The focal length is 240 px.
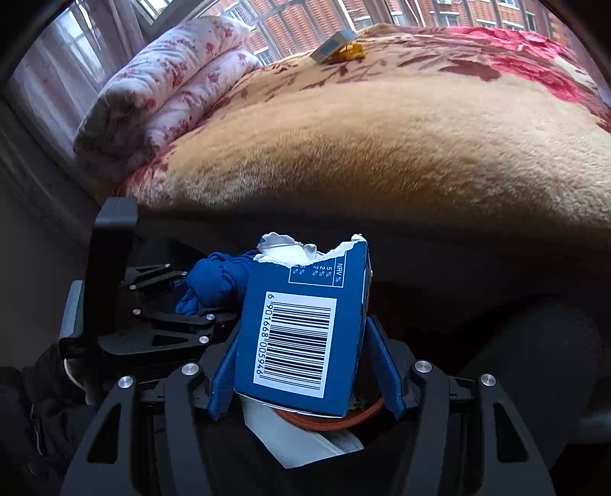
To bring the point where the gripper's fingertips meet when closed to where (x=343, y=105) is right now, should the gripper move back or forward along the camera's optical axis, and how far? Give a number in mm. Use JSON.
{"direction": "forward", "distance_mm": 31}

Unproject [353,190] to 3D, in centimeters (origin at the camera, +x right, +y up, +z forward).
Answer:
(3.1, 5.0, 14.9)

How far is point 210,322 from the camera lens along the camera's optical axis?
0.168 m

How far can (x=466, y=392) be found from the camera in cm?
6.3

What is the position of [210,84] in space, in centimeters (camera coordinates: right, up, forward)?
(-26.6, 49.2, 45.7)

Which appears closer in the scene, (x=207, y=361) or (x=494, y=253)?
(x=207, y=361)

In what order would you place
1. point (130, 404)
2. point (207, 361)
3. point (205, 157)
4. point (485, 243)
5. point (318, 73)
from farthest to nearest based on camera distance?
point (318, 73) > point (205, 157) > point (485, 243) > point (207, 361) > point (130, 404)

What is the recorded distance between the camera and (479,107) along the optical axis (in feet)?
0.347

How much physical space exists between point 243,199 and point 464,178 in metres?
0.183

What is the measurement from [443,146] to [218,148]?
9.23 inches

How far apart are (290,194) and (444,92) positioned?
0.160 meters

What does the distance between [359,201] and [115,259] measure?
0.163 metres

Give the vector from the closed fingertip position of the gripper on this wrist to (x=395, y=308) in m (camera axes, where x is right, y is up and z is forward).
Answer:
(0.128, -0.027, 0.194)

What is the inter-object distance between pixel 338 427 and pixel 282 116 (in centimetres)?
38.5

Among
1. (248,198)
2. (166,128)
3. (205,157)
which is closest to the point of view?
(248,198)

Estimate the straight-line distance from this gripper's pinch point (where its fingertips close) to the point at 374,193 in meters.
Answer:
0.094

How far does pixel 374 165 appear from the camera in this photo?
134mm

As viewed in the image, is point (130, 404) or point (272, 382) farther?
point (272, 382)

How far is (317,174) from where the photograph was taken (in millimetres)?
158

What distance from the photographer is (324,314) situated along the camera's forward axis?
0.291 ft

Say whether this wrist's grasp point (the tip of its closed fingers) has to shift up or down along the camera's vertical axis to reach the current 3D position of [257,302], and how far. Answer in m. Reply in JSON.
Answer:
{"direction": "up", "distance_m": 0.021}

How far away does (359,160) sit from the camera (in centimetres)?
13.8

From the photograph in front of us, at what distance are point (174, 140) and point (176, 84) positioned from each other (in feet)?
0.536

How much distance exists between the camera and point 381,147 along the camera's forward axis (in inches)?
5.10

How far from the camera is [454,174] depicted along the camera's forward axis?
10.9 cm

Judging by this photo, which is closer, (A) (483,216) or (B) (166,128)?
(A) (483,216)

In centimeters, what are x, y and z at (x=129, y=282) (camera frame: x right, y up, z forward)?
(-16.2, -1.5, 16.8)
